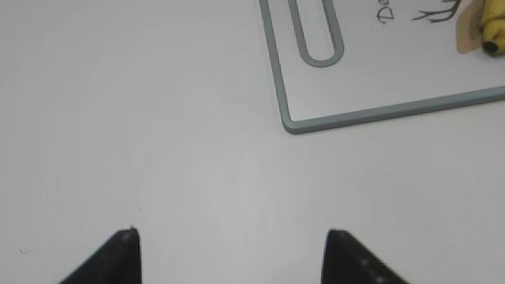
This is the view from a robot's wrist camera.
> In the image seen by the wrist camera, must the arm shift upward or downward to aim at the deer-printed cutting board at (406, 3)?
Seen from the hand camera, aiming at the deer-printed cutting board calls for a shift up.
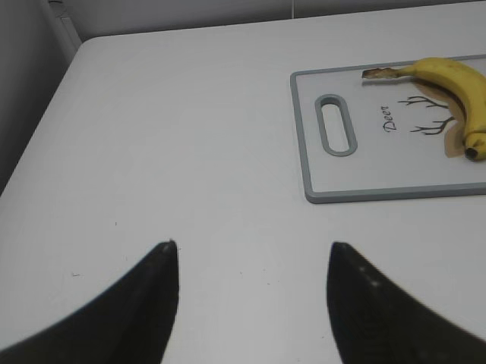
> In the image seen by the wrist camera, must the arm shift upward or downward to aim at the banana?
Seen from the hand camera, aiming at the banana calls for a shift up.
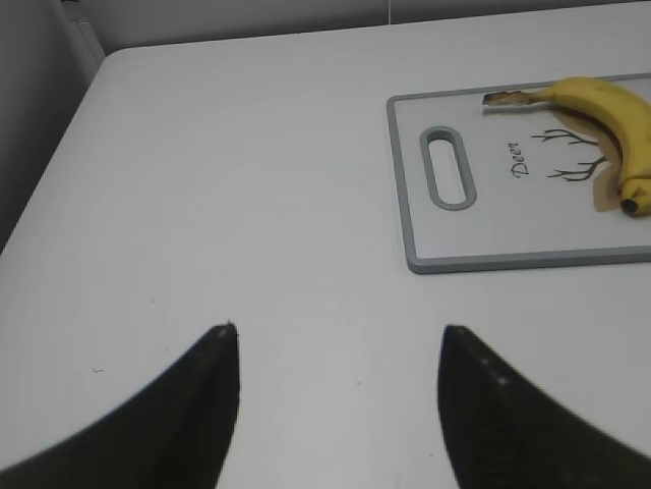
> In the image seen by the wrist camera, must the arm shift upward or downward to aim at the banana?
Seen from the hand camera, aiming at the banana calls for a shift up.
